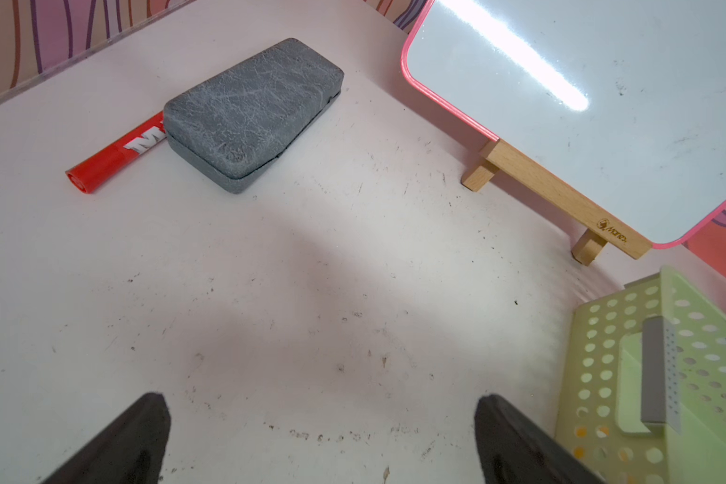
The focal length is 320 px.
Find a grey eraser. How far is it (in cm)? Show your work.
Pixel: (257, 108)
Edge pixels: (220, 73), (291, 143)
Size in the image = √((291 - 220)² + (143 - 73)²) = 100 px
Physical size ≈ 7.3 cm
Depth = focal length × physical size / size in the image = 320 × 7.3 / 100 = 23.4 cm
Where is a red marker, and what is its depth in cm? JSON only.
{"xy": [111, 157], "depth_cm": 20.2}
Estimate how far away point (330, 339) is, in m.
0.217
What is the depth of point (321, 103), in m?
0.277
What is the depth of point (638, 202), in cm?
31.8
